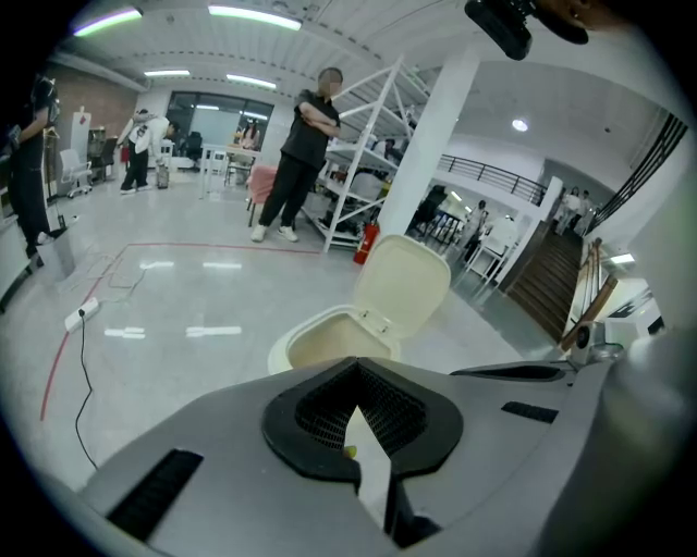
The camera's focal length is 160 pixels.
Query: Camera distance of the person at [296, 151]?
(A) 1.05 m (B) 2.22 m
Result: (A)
Query: Compared with the cream trash bin at [321, 339], is point [317, 209] farther from the camera?
(A) Yes (B) No
Result: (A)
Query: How far from point [232, 295] is the person at [296, 151]?
(A) 0.61 m (B) 0.33 m (C) 2.06 m (D) 1.12 m
Result: (D)
Query: How far is point [487, 242] from where the picture was taken?
(A) 2.98 m (B) 1.09 m (C) 1.80 m (D) 4.91 m
Result: (C)
Query: Give me the depth of point [345, 149].
(A) 0.79 m (B) 1.29 m
Result: (B)
